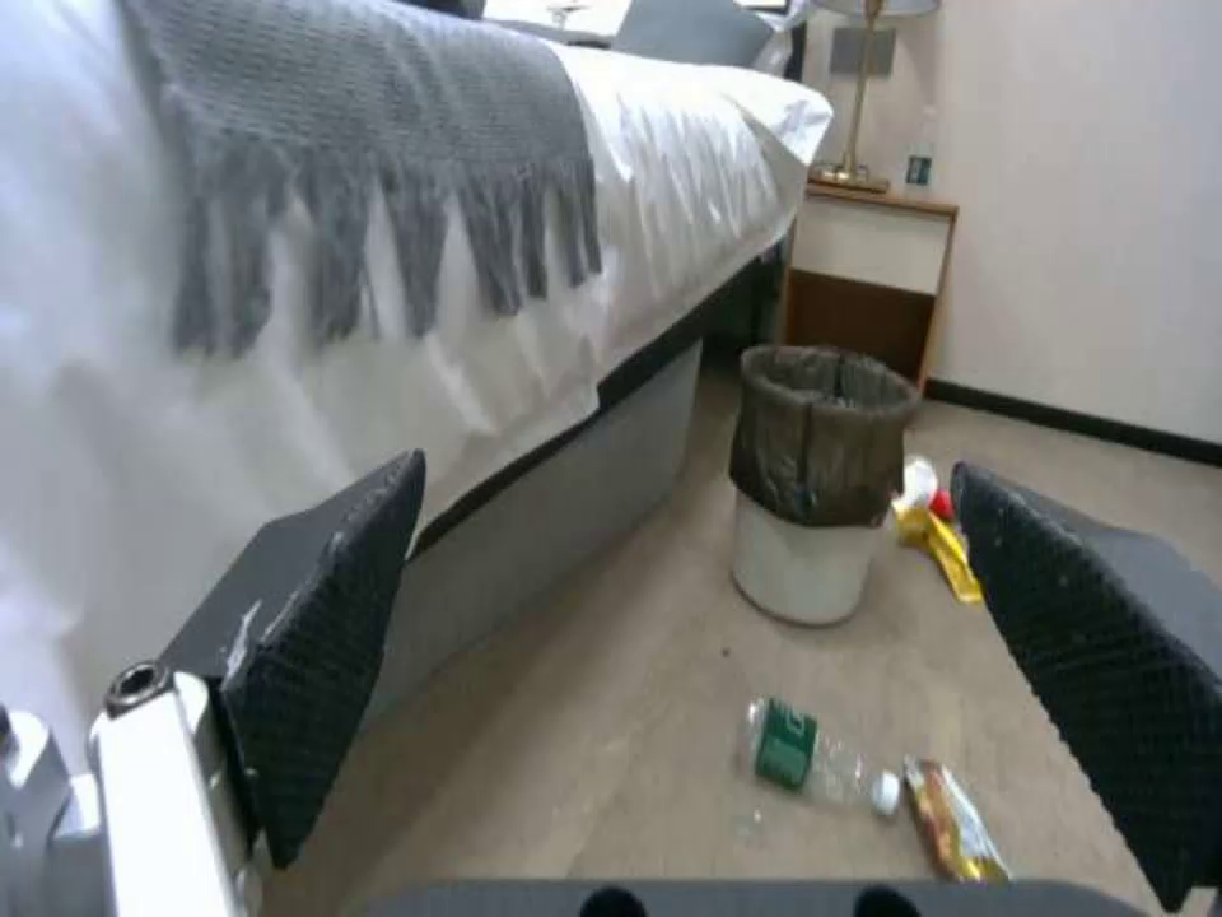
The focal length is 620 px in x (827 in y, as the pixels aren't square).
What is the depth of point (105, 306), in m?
0.274
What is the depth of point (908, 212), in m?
1.445
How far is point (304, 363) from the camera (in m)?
0.365
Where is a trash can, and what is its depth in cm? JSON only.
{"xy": [816, 456], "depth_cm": 79.1}
